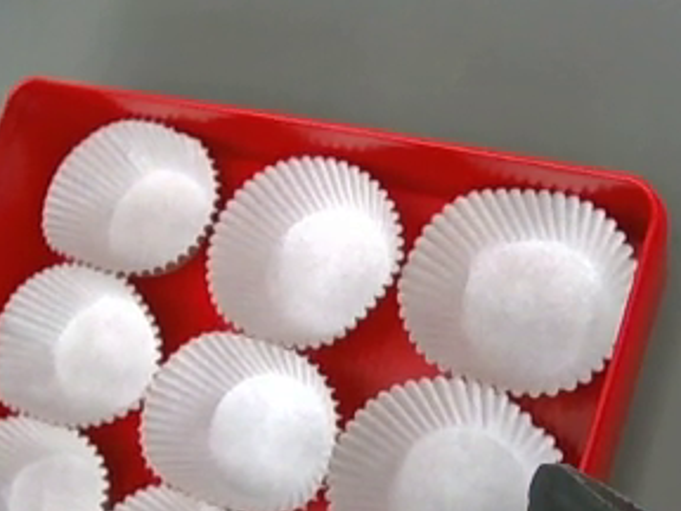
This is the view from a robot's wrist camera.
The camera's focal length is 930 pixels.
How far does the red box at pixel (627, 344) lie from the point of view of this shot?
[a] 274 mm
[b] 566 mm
a
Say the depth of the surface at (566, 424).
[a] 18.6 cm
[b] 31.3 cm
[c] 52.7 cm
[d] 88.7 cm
b
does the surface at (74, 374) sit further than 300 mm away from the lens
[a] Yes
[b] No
a
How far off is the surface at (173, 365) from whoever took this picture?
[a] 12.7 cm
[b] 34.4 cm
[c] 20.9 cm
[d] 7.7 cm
b
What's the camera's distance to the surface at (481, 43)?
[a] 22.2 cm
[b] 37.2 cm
b
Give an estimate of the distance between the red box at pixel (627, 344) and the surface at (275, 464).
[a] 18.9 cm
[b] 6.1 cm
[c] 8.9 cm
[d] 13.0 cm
d
